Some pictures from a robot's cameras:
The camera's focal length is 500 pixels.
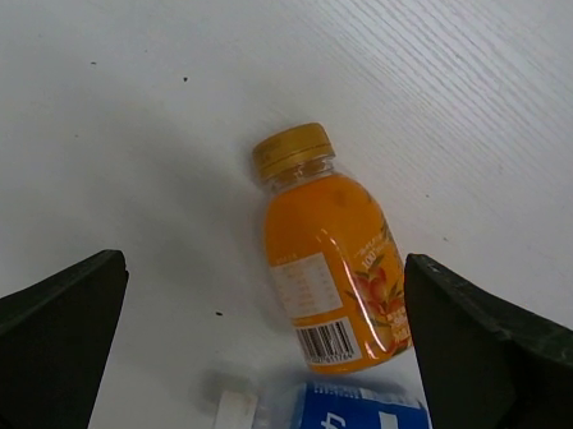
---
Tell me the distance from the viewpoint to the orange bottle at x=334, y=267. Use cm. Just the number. 22.5
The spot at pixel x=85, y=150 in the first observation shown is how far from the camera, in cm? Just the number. 27.8
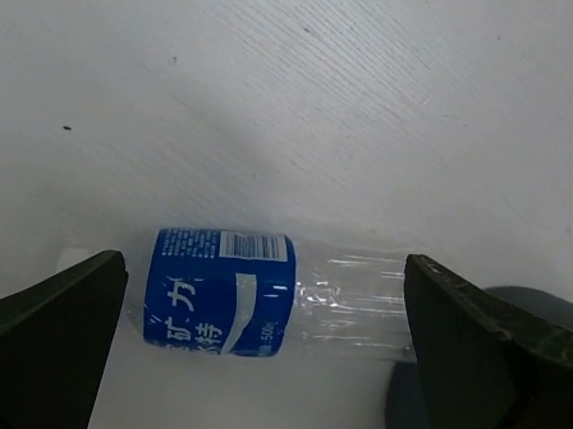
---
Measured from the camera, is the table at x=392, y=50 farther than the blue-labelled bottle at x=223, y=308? yes
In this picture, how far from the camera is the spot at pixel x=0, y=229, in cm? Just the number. 26.9
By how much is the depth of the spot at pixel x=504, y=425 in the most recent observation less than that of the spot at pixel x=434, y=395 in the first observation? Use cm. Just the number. 3.9
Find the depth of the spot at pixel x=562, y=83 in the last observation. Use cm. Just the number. 30.8
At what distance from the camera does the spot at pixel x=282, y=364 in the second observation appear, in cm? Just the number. 31.4
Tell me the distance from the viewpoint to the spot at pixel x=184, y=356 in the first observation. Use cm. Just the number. 30.9
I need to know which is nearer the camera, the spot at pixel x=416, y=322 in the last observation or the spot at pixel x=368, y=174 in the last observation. spot at pixel x=416, y=322 in the last observation
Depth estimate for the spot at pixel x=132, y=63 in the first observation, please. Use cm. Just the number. 26.7
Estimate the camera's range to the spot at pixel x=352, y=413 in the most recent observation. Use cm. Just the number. 33.0
